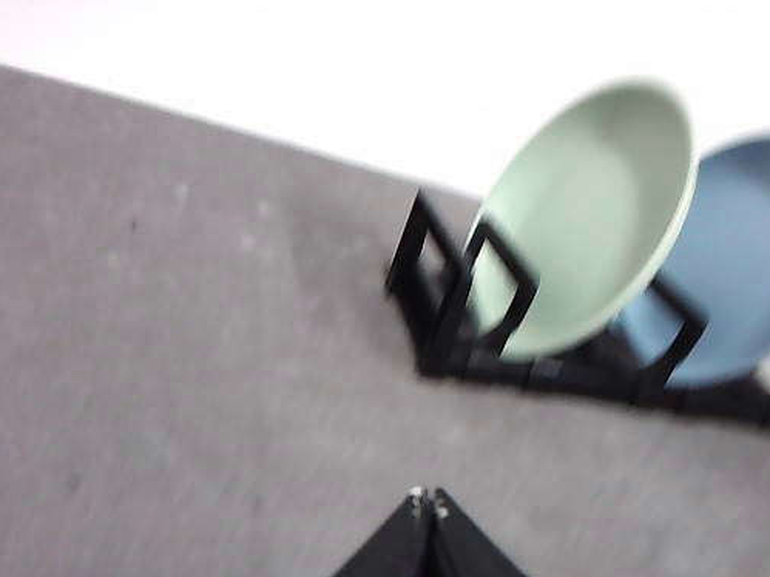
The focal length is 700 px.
the rack @ column 604, row 378 distance along gripper axis ... 35.3 centimetres
side offset the rack @ column 604, row 378 ... Right by 12.6 centimetres
